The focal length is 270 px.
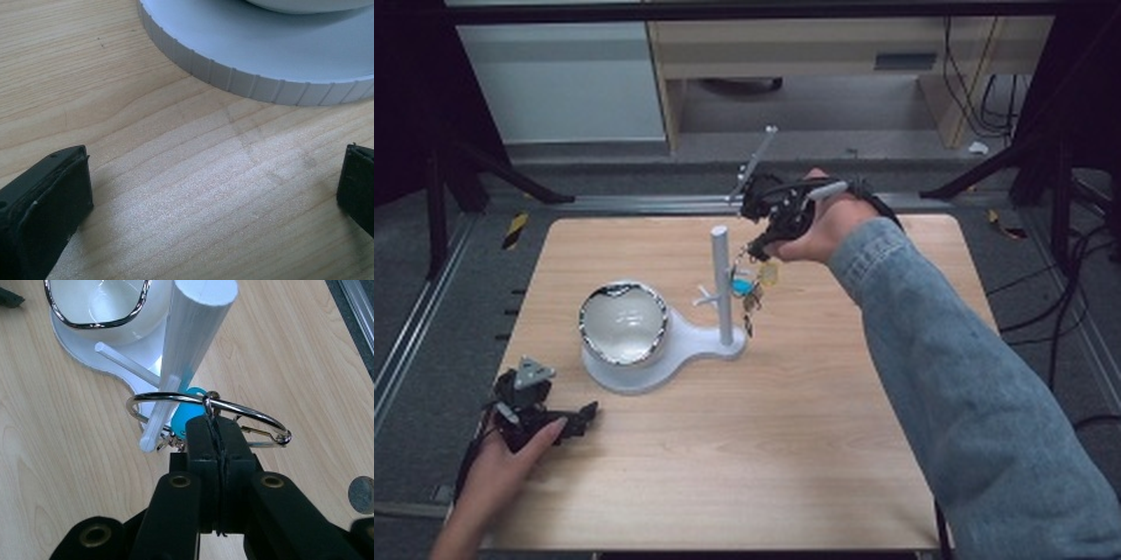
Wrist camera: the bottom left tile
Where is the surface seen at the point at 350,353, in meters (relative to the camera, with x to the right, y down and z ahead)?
(0.236, -0.096, 0.384)

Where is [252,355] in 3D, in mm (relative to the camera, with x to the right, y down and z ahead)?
(88, -86, 361)

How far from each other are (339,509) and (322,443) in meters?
0.09

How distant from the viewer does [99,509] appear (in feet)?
1.00

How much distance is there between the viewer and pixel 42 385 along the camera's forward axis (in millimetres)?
316

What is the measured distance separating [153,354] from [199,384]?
68 millimetres

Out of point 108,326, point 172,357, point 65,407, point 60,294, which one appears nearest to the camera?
point 172,357

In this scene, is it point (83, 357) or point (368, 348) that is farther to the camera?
point (368, 348)

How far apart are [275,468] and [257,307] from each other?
0.22m

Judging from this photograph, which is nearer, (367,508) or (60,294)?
(60,294)

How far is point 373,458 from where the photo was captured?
1.197 ft

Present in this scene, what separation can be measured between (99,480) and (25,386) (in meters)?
0.14

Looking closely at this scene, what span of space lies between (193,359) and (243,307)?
0.968 ft

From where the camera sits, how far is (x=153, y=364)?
331mm

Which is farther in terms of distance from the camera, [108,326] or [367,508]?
[367,508]

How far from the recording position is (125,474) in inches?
12.39

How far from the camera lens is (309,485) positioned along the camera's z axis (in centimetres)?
34.6

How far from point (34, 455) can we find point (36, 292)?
0.661 feet

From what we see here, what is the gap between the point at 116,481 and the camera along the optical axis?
312 mm

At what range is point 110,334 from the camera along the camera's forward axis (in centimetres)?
26.5

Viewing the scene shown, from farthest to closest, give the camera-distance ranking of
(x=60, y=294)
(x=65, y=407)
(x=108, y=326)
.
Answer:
(x=65, y=407)
(x=60, y=294)
(x=108, y=326)

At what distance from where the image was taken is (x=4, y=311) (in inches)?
12.67

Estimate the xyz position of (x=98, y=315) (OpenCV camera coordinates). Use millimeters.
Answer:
(-106, -126, 319)
